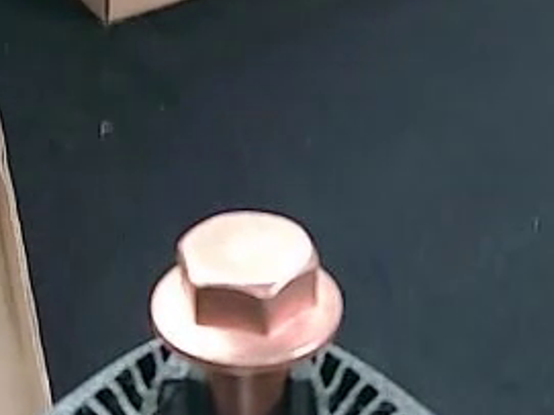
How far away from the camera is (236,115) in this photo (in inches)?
16.40

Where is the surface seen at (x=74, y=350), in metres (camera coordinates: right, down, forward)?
(-0.068, 0.048, 0.318)

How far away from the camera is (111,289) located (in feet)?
1.111

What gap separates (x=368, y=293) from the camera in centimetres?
36.1

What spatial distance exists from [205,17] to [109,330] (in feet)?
0.636

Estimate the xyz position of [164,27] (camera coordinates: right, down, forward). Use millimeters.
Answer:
(-54, -86, 449)

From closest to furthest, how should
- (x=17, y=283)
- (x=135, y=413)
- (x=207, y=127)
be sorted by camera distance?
(x=135, y=413), (x=17, y=283), (x=207, y=127)

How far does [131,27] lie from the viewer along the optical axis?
17.46 inches

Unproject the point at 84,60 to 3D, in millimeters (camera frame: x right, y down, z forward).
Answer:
(-86, -66, 421)

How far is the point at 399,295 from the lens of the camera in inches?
14.30

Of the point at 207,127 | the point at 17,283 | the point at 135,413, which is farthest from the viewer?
the point at 207,127

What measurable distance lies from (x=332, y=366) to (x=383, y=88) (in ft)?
1.146

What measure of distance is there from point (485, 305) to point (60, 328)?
164 millimetres

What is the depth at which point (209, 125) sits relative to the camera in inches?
16.09

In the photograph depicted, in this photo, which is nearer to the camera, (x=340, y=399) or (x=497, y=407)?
(x=340, y=399)

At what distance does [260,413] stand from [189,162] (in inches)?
11.18

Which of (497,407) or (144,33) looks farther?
(144,33)

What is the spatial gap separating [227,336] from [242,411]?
0.043 ft

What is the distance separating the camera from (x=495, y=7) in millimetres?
524

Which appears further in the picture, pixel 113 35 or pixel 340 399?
pixel 113 35

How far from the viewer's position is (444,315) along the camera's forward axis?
361 millimetres

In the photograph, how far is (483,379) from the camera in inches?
13.52

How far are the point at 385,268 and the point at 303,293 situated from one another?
271mm
